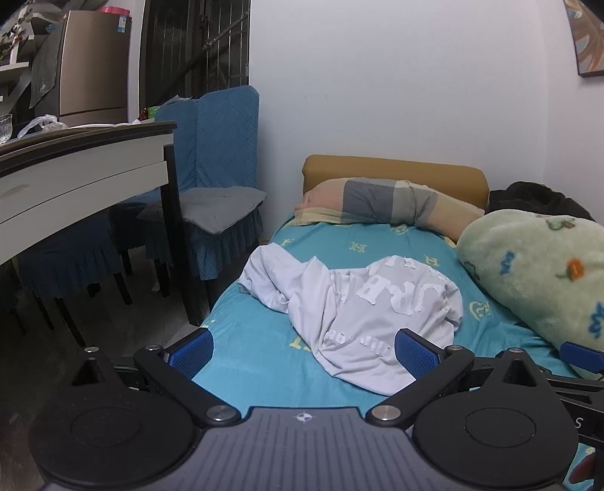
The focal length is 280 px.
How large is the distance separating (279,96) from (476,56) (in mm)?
980

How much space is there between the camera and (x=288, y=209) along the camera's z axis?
4.661ft

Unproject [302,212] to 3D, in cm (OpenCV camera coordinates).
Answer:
(-1.1, -16.4, 89.7)

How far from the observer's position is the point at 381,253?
71.1 cm

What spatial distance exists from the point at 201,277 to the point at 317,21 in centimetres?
128.8

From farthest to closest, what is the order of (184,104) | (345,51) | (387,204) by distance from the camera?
(184,104)
(345,51)
(387,204)

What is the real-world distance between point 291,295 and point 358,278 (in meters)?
0.120

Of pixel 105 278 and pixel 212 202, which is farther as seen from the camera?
pixel 105 278

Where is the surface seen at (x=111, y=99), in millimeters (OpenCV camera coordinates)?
(-1237, -1044, 1240)

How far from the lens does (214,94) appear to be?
1.102 meters

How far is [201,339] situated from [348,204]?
0.813 m

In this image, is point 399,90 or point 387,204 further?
point 399,90

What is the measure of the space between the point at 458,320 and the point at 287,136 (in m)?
1.163

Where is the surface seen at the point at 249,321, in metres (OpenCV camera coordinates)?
(-0.098, 0.102, 0.474)

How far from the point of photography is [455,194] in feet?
3.424

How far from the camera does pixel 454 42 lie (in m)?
0.840

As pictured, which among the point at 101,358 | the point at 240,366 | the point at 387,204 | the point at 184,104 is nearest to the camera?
the point at 101,358

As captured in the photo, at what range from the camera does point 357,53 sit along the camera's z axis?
100.3 cm

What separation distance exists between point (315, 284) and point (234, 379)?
0.212 metres

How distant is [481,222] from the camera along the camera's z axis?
0.558 m

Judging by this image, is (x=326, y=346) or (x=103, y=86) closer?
(x=326, y=346)

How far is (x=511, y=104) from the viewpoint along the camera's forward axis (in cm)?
87.9

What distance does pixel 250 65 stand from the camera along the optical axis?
115.0 centimetres
